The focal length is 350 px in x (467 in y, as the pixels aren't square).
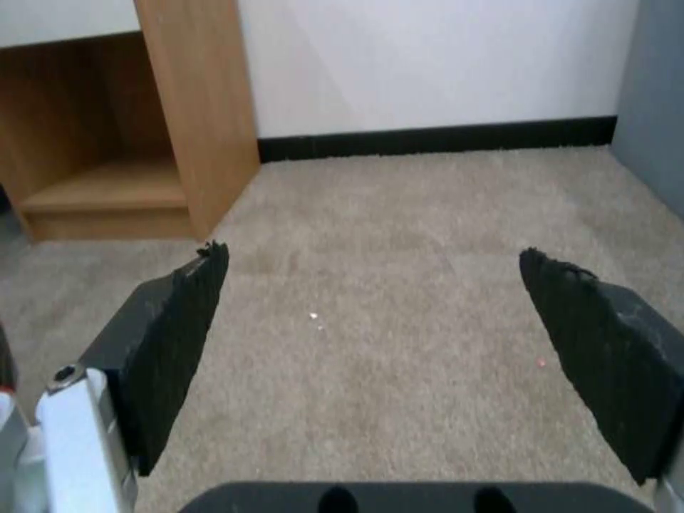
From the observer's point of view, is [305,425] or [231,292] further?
[231,292]

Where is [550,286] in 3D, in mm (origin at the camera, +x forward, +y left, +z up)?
(106, -63, -7)

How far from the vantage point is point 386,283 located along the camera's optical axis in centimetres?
52.2

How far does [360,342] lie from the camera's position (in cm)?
44.2

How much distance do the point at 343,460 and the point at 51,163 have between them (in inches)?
32.85

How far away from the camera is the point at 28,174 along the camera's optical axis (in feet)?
2.367

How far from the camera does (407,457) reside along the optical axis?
329 millimetres

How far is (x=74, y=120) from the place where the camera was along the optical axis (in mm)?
822

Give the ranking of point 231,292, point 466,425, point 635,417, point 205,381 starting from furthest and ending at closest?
point 231,292 → point 205,381 → point 466,425 → point 635,417

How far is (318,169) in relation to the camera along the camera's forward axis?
34.26 inches

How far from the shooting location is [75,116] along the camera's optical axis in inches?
32.35

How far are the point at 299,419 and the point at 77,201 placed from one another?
0.613m

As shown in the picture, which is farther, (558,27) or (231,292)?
(558,27)

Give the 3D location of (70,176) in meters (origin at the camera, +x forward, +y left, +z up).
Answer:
(0.803, 0.633, 0.141)

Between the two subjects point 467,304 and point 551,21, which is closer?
point 467,304

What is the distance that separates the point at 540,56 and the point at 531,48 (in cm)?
2.4

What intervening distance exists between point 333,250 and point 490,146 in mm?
489

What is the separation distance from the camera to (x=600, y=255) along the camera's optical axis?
20.40 inches

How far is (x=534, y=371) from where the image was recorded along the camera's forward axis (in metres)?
0.384

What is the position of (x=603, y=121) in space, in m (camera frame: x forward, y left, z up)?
(0.788, -0.590, 0.232)

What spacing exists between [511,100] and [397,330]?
588mm

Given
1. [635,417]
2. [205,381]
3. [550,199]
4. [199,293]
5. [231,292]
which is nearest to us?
[635,417]

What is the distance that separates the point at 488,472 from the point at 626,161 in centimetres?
67.0
